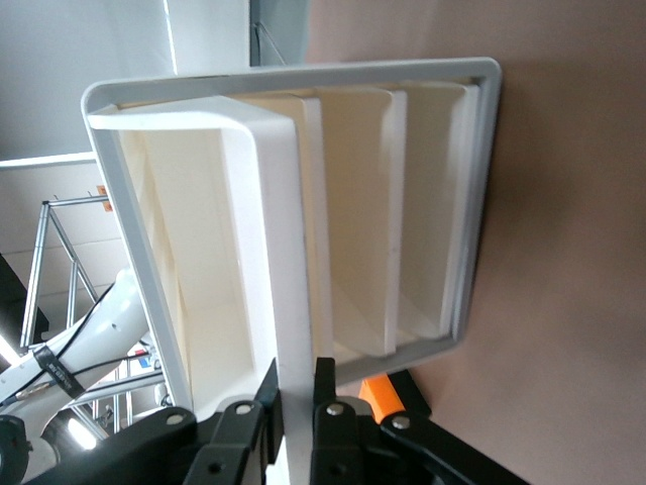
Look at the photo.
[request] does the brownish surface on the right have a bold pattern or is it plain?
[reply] it looks plain, with just some soft shading on it.
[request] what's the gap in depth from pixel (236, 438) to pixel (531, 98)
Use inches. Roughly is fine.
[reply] 7
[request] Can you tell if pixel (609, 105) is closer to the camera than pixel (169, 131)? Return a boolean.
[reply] true
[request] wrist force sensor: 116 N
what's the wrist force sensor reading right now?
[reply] 116 N
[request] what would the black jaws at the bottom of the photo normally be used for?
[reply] they're normally used for gripping and holding objects.
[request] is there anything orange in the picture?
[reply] yes, there's a bright orange piece near the black gripper.
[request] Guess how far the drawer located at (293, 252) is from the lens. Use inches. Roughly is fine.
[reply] 5
